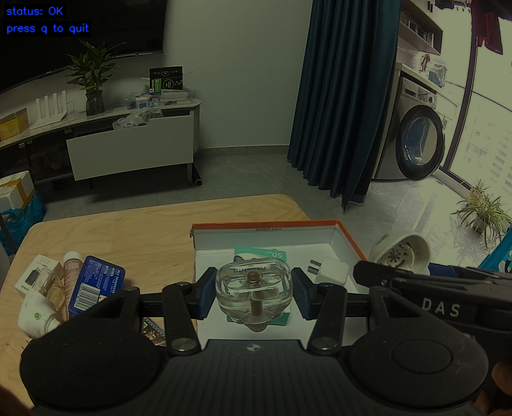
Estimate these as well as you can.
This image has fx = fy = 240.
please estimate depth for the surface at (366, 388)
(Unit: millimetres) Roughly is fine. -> about 40 mm
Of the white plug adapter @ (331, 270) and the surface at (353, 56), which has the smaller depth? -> the white plug adapter @ (331, 270)
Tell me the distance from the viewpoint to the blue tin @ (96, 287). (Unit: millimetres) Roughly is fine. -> about 226 mm
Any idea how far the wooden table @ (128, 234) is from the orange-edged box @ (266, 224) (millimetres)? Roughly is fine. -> about 234 mm
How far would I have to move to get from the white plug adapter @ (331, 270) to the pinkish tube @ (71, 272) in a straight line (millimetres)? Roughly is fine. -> about 355 mm
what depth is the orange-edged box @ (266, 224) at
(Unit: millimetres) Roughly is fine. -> about 351 mm
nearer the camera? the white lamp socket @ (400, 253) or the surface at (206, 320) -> the white lamp socket @ (400, 253)
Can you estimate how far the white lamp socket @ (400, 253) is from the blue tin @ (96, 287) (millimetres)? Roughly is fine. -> about 311 mm
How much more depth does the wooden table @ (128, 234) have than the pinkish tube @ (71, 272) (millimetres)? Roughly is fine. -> about 122 mm
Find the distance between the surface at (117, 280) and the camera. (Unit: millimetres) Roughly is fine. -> about 252 mm
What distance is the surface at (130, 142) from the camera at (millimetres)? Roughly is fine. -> about 915 mm
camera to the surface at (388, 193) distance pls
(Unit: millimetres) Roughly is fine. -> about 1517 mm
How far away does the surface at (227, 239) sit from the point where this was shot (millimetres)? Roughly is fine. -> about 349 mm
